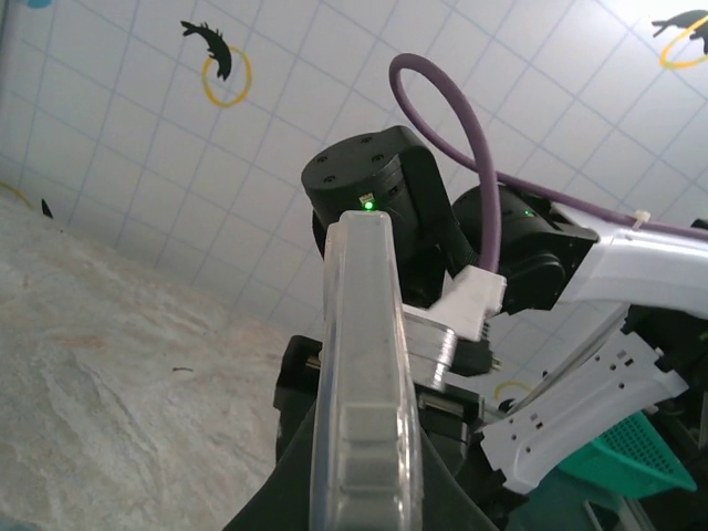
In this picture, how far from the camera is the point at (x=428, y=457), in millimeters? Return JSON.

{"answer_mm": 66}

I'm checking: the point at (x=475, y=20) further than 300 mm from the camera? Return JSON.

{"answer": true}

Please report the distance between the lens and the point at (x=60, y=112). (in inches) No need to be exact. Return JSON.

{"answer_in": 24}

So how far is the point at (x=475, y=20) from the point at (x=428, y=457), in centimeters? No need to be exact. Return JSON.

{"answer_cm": 62}

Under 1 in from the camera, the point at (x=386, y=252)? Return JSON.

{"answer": false}

